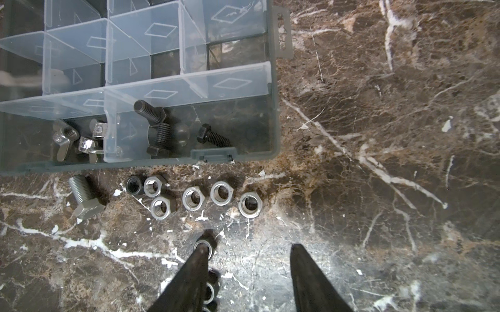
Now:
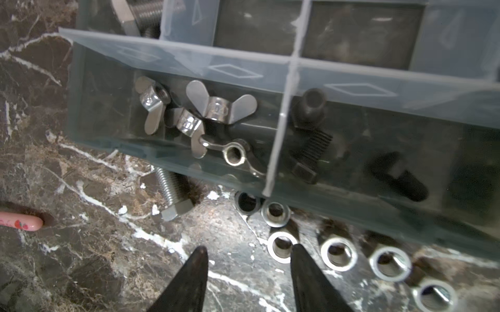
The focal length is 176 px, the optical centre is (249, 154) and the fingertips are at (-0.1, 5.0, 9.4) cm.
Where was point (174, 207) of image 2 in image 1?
[82, 204]
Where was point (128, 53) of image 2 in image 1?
[36, 110]
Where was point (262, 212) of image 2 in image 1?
[144, 190]
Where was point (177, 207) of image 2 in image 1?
[84, 204]
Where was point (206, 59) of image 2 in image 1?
[76, 99]
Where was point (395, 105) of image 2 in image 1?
[196, 98]
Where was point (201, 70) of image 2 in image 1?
[85, 108]
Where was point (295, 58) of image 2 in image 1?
[107, 85]
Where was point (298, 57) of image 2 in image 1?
[107, 86]
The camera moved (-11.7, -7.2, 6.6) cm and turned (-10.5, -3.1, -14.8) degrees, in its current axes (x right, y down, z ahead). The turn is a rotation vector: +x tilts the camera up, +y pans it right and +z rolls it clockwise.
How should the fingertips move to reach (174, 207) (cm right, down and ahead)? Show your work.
Same point in image 1: (82, 204)
Lens distortion: small
Corrected for the turn = (82, 204) rotated by (10.5, 3.1, 14.8) degrees = (98, 129)
Disparity in y = 129 − 207 = -78 px
Pixels from centre = 129 − 154 = -25 px
Depth = (focal length × move down − pixels from centre × move ahead) / disparity = (176 × (-7.2) − (-25) × 6.6) / (-78) = (-1267.2 − (-165)) / (-78) = -1102.2 / (-78) = 14.1 cm
Right of the camera ≈ -6.0 cm
Down from the camera ≈ 3.9 cm
From the fingertips = (right, down, depth) − fingertips = (-6.0, 3.9, 14.1) − (-0.1, 5.0, 9.4) = (-5.9, -1.1, 4.7) cm
If I closed now, would that point be between the fingertips? no
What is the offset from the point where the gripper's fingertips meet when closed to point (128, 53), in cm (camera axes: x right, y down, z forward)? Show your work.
Same point in image 1: (36, 110)
Lens distortion: small
Corrected for the turn = (36, 110) rotated by (10.5, 3.1, 14.8) degrees = (62, 23)
Disparity in x = 62 − 128 = -66 px
Pixels from centre = 62 − 249 = -187 px
Depth = (focal length × move right − pixels from centre × move ahead) / disparity = (176 × (-11.7) − (-187) × 6.6) / (-66) = (-2059.2 − (-1234.2)) / (-66) = -825 / (-66) = 12.5 cm
Right of the camera ≈ -8.6 cm
Down from the camera ≈ -6.7 cm
From the fingertips = (right, down, depth) − fingertips = (-8.6, -6.7, 12.5) − (-0.1, 5.0, 9.4) = (-8.5, -11.7, 3.1) cm
If I closed now, would that point be between the fingertips? no
